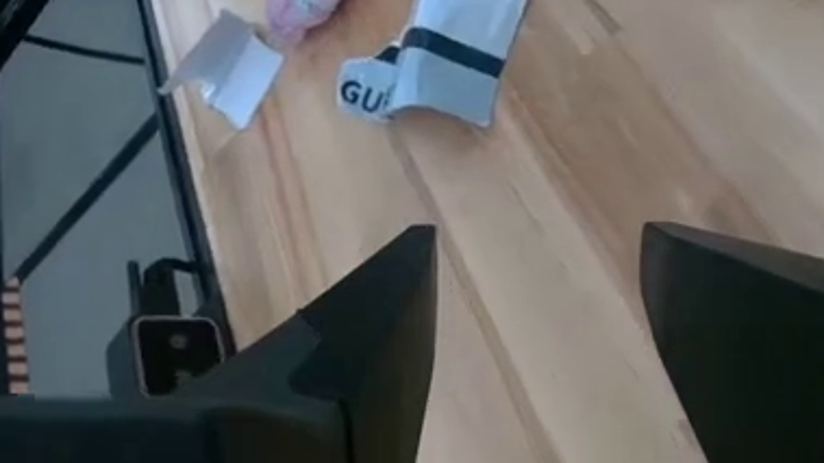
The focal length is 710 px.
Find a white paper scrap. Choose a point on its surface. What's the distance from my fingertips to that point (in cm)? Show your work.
Where the fingertips would meet: at (540, 251), depth ≈ 10.9 cm
White paper scrap: at (231, 66), depth ≈ 40.8 cm
Ahead = object depth − fingertip depth = 40.8 − 10.9 = 29.9 cm
Right of the fingertips ≈ -15.0 cm
Down from the fingertips ≈ -5.6 cm
Straight-line distance = √(ahead² + right² + down²) = √(29.9² + (-15.0)² + (-5.6)²) = 33.9 cm
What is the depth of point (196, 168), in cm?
41.9
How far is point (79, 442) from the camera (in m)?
0.035
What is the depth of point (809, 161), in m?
0.216
